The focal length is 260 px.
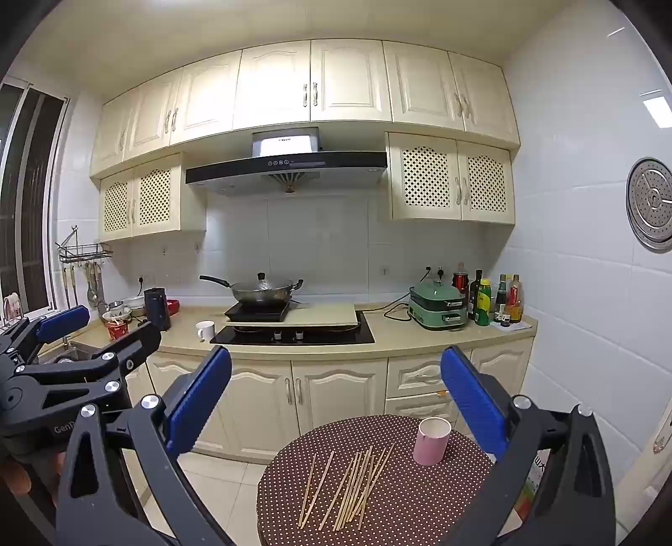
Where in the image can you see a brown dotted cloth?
(399,504)

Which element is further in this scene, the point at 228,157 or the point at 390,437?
the point at 228,157

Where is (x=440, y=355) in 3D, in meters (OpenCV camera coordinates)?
(0.457, 0.354, 1.010)

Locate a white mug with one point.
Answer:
(206, 330)

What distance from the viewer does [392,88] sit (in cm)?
97.1

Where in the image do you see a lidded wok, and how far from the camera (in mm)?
(263, 289), 1185 mm

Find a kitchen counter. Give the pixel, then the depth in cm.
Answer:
(395, 332), 117.4 cm

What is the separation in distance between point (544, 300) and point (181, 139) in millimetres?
1985

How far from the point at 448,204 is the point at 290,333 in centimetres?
99.1

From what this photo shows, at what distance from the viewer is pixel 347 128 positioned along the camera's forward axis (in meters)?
1.08

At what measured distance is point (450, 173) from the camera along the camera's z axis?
1.15m

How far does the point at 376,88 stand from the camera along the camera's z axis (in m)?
0.97

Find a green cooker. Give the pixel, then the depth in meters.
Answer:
[439,308], 1.122 meters

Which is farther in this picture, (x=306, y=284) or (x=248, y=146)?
(x=306, y=284)

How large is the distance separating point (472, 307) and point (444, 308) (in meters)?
0.27

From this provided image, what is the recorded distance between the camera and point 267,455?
109.3 centimetres

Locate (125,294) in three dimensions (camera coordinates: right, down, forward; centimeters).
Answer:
(-154.4, 15.2, 143.8)

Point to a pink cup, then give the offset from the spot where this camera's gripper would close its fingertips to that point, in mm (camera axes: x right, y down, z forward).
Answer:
(431,441), offset (215, 336, 325)

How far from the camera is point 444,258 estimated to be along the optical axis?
150.7cm

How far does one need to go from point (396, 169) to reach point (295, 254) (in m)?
0.76

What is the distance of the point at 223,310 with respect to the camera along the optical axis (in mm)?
1515

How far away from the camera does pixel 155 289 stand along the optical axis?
1.17m
